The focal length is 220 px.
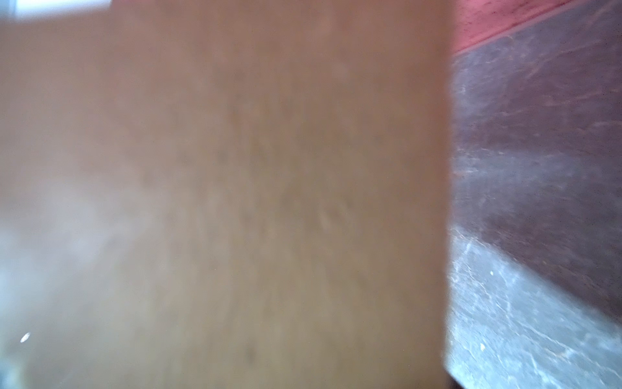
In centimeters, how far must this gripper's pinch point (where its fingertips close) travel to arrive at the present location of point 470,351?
29.3

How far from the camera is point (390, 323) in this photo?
0.08 m

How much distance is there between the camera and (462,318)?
28.7 centimetres

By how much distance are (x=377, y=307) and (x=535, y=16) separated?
0.56 m

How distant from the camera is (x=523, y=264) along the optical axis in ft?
0.81

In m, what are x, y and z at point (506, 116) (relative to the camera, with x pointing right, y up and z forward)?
(0.314, 0.106, 0.343)

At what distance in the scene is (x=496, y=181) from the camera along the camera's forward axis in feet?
1.04

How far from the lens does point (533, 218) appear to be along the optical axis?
25.7 centimetres

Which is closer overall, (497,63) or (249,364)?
(249,364)

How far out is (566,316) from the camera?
201 mm

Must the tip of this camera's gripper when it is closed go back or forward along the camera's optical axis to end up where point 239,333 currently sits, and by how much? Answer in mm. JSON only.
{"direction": "back", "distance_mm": 42}

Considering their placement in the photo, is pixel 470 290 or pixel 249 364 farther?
pixel 470 290

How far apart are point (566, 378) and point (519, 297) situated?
67 mm

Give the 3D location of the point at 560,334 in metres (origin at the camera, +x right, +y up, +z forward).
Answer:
(0.232, -0.125, 0.200)

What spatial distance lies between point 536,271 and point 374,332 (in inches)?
10.72

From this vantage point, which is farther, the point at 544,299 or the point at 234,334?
the point at 544,299

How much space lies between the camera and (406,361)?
8.0 centimetres

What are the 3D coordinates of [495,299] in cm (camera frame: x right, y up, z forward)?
(22.4, -12.3, 26.0)

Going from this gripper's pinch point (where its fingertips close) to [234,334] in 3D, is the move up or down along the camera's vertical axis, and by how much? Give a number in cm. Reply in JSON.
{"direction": "up", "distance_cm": 1.8}

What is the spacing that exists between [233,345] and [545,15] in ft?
1.93

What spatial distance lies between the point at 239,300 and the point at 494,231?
360 mm

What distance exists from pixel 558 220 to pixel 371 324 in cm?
29.1

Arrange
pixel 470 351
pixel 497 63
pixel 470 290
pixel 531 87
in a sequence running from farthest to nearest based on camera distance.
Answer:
pixel 497 63 > pixel 531 87 > pixel 470 290 > pixel 470 351

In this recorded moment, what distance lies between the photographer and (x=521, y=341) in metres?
0.22

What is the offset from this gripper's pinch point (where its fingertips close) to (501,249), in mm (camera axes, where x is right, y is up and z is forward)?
(247, -22, 181)

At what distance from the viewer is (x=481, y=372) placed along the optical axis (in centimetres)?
24.5

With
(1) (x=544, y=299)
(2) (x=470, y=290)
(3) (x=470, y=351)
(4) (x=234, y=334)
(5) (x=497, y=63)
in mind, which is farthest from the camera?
(5) (x=497, y=63)
